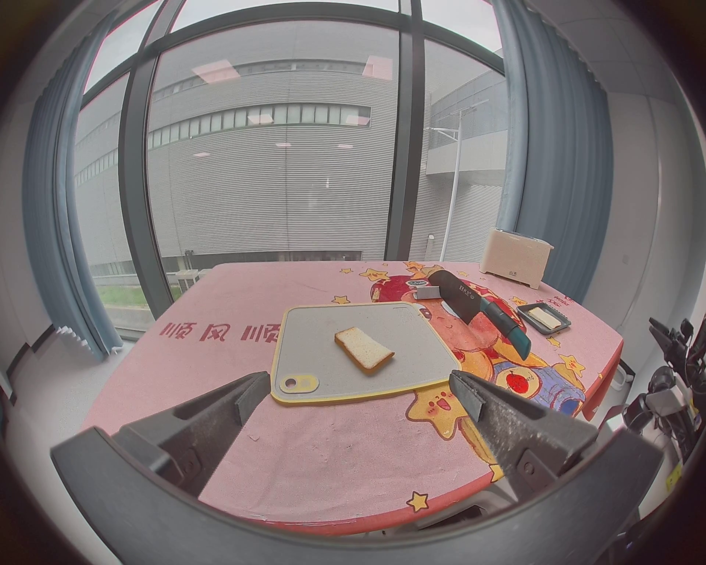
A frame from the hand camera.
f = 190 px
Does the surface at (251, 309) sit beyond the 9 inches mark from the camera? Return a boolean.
True
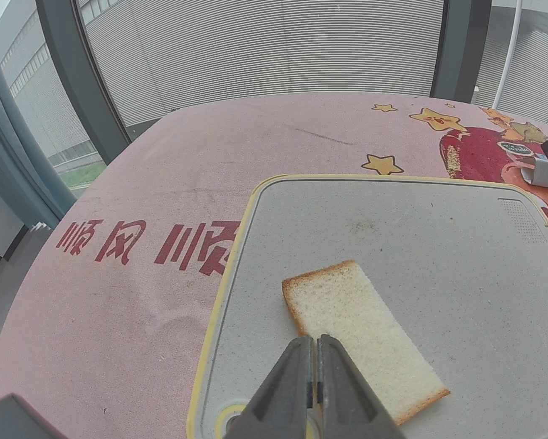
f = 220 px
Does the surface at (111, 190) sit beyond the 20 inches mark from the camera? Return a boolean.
False
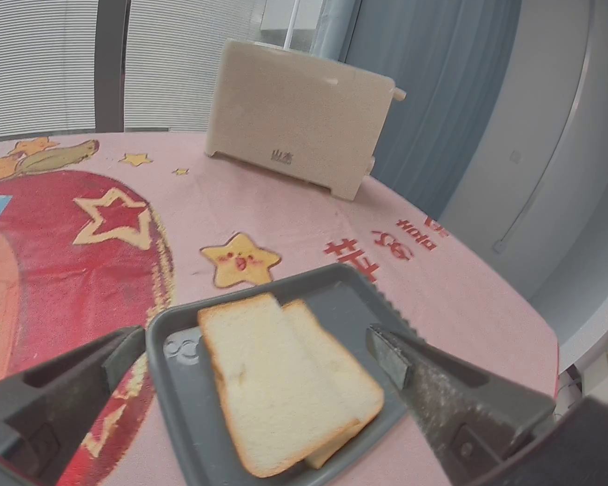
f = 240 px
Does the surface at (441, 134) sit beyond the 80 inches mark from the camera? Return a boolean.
False
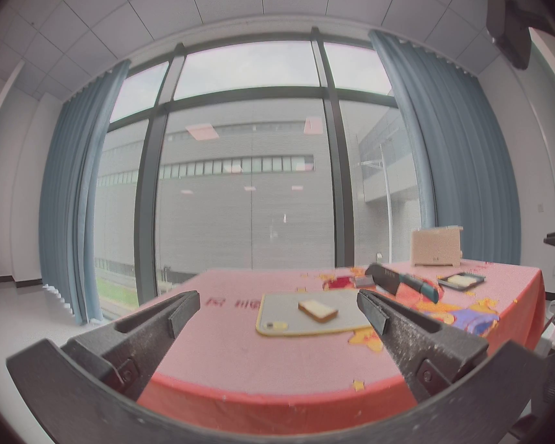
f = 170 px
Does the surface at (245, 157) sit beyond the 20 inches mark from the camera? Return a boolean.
True
